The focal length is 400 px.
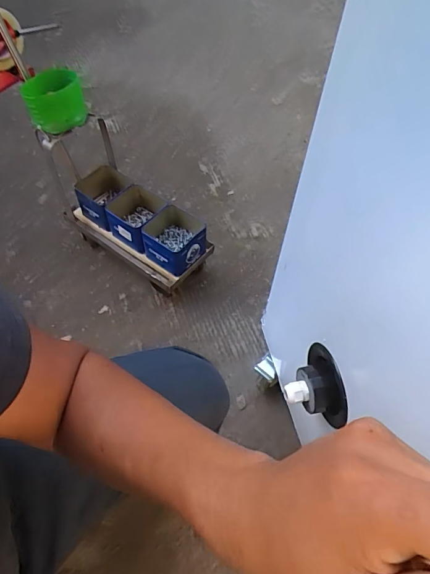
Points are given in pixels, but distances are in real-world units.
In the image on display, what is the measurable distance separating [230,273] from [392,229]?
53.3cm

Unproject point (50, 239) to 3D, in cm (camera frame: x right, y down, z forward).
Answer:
(-45.6, -13.3, 109.8)

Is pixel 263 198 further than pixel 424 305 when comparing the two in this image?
Yes

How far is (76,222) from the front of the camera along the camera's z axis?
103.6cm

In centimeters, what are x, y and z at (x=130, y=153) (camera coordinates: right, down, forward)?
(-27.6, -43.8, 129.8)

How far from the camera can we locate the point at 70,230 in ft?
3.643

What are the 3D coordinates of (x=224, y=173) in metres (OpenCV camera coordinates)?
(0.031, -0.371, 1.297)

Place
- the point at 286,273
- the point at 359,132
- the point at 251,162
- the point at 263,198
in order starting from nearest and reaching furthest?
1. the point at 359,132
2. the point at 286,273
3. the point at 263,198
4. the point at 251,162

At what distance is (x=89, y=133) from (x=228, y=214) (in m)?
0.557

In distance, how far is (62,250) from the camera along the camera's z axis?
106.8cm

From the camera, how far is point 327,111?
0.431m

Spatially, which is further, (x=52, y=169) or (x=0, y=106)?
(x=0, y=106)

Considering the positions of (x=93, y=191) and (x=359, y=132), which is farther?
(x=93, y=191)

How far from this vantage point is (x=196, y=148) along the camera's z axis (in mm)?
1366

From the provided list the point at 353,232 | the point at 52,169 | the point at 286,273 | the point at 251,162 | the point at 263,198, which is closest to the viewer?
the point at 353,232

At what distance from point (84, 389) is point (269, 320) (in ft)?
1.585

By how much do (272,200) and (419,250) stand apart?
61.4cm

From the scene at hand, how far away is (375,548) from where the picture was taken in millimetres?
131

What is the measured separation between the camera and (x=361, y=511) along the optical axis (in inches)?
5.23

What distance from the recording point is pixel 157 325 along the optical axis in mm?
961

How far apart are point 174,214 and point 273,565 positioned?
2.815 feet

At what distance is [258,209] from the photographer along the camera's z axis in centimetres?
119.1

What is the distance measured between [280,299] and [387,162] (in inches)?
11.86
